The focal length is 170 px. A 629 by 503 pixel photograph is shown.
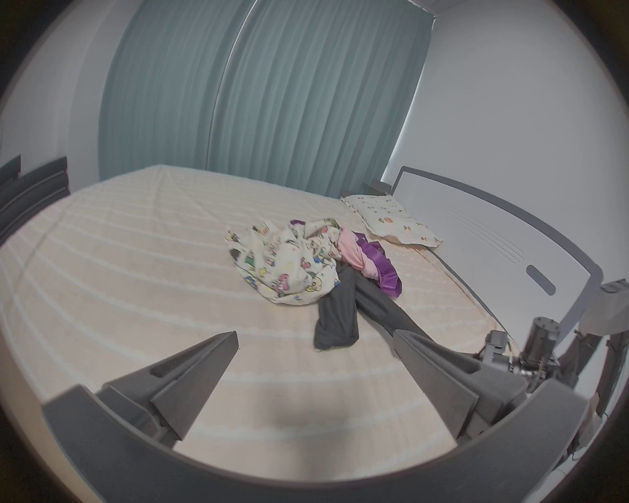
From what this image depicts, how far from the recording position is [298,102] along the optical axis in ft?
3.794

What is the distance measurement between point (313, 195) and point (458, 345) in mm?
1178

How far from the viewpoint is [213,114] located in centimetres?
109.1

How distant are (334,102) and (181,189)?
4.559ft

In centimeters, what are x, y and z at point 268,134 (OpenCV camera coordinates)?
(-39.4, -101.9, 128.0)

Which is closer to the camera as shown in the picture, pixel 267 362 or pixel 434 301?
pixel 267 362

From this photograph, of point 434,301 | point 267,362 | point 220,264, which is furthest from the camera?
point 434,301

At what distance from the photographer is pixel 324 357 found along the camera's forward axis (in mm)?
258

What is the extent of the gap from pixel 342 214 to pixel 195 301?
87.9 centimetres

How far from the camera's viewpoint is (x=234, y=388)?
0.177 meters

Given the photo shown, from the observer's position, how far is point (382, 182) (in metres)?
1.500

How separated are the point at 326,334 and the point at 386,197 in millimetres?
1264

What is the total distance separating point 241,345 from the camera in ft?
0.765

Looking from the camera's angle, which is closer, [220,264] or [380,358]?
[380,358]

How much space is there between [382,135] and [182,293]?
6.140 feet

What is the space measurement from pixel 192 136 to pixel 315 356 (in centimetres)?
188.5

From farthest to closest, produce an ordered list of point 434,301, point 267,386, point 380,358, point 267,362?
1. point 434,301
2. point 380,358
3. point 267,362
4. point 267,386

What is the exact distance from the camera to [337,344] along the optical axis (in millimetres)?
274

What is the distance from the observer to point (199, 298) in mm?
274

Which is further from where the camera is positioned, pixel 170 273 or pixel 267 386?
pixel 170 273

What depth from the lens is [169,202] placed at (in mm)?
530

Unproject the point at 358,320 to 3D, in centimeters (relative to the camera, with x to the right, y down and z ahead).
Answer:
(9.6, 15.1, 34.8)

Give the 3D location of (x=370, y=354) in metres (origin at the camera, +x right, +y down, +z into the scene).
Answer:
(0.106, 0.194, 0.282)
